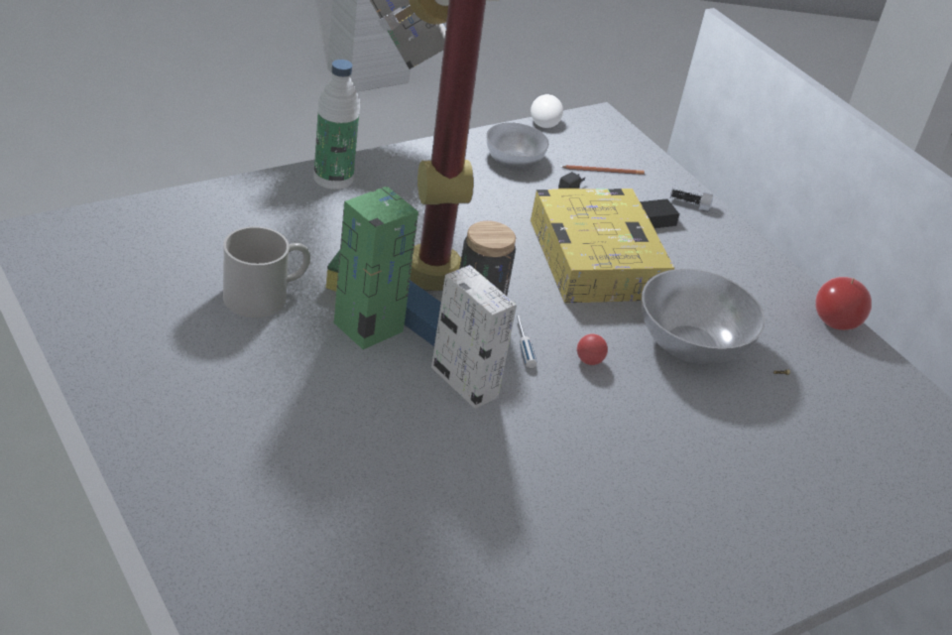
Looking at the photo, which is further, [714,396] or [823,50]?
[823,50]

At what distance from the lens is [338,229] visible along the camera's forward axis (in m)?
1.907

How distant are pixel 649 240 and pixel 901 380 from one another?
1.357 ft

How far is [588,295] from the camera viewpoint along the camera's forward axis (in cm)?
184.2

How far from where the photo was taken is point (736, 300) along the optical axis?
5.991 ft

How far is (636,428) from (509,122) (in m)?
0.686

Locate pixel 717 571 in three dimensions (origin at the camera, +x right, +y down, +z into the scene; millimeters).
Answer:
(284, 299, 1487)

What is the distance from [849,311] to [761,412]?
238 millimetres

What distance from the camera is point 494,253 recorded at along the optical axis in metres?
1.687

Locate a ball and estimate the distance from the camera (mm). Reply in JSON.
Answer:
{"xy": [546, 111], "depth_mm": 2182}

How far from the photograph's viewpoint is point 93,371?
1.603 m

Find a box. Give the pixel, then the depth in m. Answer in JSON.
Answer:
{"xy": [375, 266], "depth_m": 1.619}

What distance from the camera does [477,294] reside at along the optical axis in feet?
5.159

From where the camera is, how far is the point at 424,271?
1802mm

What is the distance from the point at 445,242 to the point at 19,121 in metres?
2.149

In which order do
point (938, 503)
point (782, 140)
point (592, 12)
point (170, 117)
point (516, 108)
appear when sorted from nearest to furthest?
1. point (938, 503)
2. point (782, 140)
3. point (170, 117)
4. point (516, 108)
5. point (592, 12)

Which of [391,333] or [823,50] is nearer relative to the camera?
[391,333]

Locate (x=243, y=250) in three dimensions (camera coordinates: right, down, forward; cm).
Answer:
(-32.1, -9.2, 174.8)

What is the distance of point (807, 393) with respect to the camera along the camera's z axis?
5.778 feet
